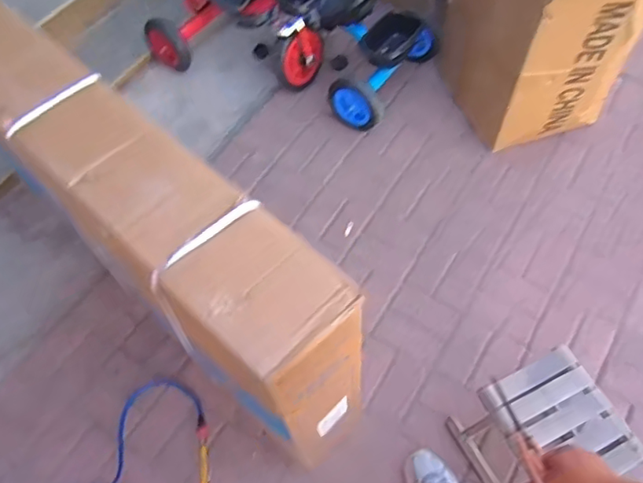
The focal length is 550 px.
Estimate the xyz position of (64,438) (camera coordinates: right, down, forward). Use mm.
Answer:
(-647, 496, 1355)

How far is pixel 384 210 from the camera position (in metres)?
1.78

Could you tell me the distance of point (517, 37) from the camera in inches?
62.39

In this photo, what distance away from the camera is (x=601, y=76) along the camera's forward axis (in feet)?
5.53

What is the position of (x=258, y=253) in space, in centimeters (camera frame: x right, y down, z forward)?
(-10.2, 2.1, 88.1)

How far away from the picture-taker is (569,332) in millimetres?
1527

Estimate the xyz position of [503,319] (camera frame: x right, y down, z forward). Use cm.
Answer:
(52.4, 22.6, 156.3)

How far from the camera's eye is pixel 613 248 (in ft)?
5.44

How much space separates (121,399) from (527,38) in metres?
1.50

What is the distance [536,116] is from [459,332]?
73.1cm

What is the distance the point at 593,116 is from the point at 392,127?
68.3cm

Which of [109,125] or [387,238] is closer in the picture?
[109,125]

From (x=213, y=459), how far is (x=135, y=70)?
134.3 cm

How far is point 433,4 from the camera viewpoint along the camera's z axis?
203.1 centimetres

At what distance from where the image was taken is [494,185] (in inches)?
71.36

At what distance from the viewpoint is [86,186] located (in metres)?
0.91

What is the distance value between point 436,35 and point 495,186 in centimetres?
64.0

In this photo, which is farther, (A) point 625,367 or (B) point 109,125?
(A) point 625,367

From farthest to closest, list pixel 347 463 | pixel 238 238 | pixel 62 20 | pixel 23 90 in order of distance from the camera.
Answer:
1. pixel 62 20
2. pixel 347 463
3. pixel 23 90
4. pixel 238 238

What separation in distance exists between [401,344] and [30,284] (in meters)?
1.07

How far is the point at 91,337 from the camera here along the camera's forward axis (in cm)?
145.8

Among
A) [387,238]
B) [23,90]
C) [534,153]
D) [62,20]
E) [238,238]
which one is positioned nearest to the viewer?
[238,238]
